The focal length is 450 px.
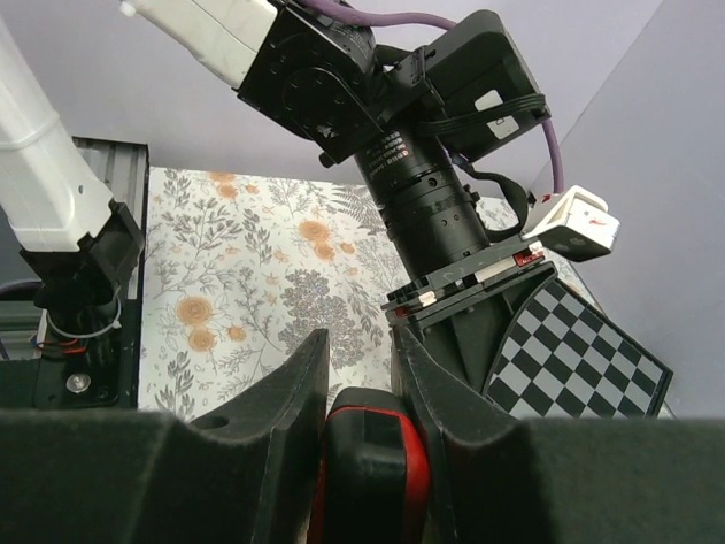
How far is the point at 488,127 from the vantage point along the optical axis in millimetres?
257

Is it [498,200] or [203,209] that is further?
[498,200]

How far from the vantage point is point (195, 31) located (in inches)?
9.00

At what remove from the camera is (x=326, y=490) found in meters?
0.077

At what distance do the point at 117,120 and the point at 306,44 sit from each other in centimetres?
52.4

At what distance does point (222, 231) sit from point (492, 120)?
450 millimetres

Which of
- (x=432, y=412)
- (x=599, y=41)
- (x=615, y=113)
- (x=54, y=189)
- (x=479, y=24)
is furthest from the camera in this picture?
(x=615, y=113)

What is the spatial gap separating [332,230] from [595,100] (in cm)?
54.6

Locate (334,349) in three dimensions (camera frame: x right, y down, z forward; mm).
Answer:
(-33, 93, 546)

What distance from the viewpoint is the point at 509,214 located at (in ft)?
2.870

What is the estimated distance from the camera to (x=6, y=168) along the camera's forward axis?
1.014 ft

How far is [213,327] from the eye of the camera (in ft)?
1.688

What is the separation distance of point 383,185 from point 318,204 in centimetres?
44.1

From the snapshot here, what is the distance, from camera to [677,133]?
684 mm

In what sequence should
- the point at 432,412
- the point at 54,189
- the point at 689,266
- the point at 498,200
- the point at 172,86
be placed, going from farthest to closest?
1. the point at 498,200
2. the point at 689,266
3. the point at 172,86
4. the point at 54,189
5. the point at 432,412

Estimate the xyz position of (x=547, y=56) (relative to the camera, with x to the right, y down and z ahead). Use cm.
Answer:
(30.0, -34.8, 72.9)

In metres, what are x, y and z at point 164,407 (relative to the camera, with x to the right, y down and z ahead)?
(-0.194, 0.133, 0.439)

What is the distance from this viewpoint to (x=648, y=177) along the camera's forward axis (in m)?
0.725

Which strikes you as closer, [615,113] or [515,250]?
[515,250]

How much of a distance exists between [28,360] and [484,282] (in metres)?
0.429

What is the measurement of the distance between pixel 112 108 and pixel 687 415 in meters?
0.937

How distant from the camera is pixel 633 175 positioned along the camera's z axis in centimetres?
74.7

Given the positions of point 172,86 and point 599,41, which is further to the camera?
point 599,41
